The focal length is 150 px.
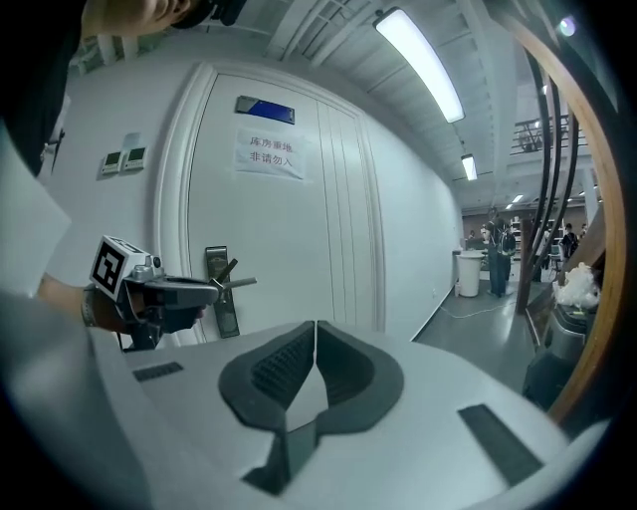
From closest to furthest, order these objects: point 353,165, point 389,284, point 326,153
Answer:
1. point 326,153
2. point 353,165
3. point 389,284

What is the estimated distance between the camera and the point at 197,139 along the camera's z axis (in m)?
0.401

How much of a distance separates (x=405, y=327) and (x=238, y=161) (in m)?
1.661

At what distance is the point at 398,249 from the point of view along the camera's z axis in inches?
41.58

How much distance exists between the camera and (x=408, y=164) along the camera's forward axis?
1250mm

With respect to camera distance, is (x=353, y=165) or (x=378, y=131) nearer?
(x=353, y=165)

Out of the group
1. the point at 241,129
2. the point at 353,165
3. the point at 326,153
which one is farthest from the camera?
the point at 353,165

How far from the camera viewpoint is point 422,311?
54.48 inches

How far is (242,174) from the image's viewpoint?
512mm

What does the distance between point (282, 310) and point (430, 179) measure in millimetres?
2256

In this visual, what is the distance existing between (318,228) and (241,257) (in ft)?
1.185

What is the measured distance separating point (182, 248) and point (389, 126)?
179.9cm

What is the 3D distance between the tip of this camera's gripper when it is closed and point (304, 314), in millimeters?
595

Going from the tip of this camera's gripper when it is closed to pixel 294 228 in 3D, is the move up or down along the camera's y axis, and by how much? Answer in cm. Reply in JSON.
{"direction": "up", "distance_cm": 14.7}

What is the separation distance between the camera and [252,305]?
533 millimetres

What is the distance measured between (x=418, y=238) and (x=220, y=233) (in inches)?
60.12

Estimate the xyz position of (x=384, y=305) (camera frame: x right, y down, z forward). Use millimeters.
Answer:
(430, 357, 906)

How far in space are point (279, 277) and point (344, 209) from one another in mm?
482

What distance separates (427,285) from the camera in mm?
1435

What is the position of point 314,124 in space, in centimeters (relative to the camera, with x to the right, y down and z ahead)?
(-2.7, -69.3, 67.9)

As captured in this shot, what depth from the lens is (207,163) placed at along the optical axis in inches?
17.16

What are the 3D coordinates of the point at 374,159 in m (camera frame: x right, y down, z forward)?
(0.394, -0.643, 0.934)

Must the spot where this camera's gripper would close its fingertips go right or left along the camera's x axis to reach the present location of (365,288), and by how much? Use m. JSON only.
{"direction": "right", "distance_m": 0.289}

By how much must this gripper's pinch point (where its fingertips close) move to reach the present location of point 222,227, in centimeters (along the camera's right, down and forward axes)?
(-33.8, -13.6, 37.4)

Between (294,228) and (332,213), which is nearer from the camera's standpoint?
(294,228)

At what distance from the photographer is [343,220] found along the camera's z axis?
0.776 m

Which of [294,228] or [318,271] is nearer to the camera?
[294,228]
